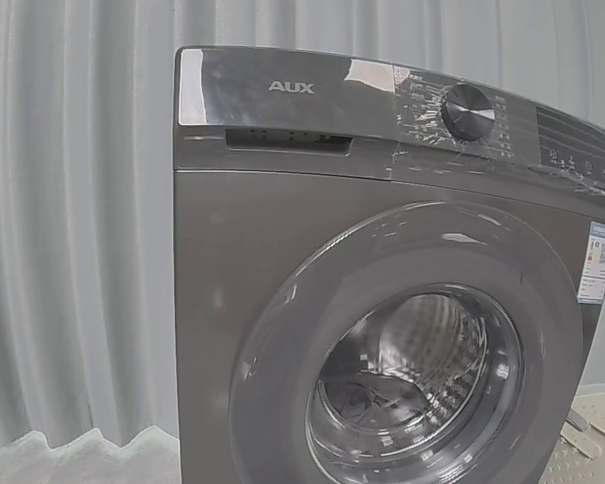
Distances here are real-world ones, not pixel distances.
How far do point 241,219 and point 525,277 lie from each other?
356 mm

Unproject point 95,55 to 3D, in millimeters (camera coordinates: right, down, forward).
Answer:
(-442, -451, 751)

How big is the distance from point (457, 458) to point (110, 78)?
1020 mm

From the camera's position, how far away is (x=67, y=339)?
2.739 ft

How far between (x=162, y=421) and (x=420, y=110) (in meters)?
0.98

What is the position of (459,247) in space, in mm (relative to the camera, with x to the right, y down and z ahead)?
(179, 2, 427)

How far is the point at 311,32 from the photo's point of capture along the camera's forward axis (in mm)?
913

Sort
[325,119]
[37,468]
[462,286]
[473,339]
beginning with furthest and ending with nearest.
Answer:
1. [37,468]
2. [473,339]
3. [462,286]
4. [325,119]

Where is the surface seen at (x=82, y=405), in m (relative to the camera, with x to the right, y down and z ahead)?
(-0.617, 0.449, 0.864)

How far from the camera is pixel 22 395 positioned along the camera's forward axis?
817 mm

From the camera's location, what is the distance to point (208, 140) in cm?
35.4

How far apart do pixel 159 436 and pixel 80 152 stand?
0.80 m

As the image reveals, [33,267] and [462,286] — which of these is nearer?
[462,286]

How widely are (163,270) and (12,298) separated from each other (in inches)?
16.35

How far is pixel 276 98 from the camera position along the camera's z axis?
1.173 feet

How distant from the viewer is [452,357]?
571 mm

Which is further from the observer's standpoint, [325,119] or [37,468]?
[37,468]

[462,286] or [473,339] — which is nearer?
[462,286]

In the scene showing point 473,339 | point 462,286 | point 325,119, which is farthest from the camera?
point 473,339

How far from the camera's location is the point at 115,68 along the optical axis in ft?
2.63

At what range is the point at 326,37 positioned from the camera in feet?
2.97

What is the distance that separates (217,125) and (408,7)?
849 mm

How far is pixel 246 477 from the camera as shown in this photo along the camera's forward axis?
0.37 metres
